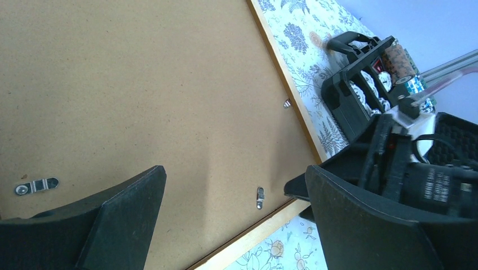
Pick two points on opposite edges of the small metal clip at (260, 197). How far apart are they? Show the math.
Physical size ~ 2.4 cm
Edge pixels: (260, 187), (260, 209)
Size in pixels = 209 - 187 = 22 px
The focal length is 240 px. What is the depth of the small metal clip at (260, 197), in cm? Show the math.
Depth = focal length * physical size / size in pixels = 240 * 2.4 / 22 = 26.2 cm
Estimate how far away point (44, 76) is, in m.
0.189
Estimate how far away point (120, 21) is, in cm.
23.9
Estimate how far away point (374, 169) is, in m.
0.211
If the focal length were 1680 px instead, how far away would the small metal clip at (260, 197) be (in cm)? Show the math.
Depth = focal length * physical size / size in pixels = 1680 * 2.4 / 22 = 183.3 cm
